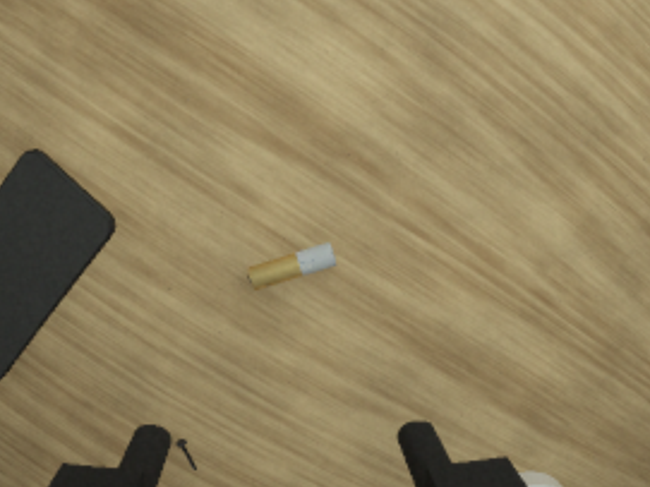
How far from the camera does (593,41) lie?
1.054 feet

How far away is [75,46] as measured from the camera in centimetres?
30.4

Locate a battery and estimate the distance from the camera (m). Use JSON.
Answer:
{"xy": [291, 267], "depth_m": 0.327}

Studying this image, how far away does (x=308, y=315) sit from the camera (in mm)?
350

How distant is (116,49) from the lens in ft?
1.005

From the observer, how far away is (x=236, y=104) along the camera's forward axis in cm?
31.8

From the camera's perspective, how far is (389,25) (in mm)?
313

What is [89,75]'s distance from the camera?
0.309m

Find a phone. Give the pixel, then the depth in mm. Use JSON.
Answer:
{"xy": [17, 265], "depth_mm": 324}

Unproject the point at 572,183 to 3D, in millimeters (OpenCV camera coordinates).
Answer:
(157, -35, 341)

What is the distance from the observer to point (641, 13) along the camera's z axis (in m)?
0.319
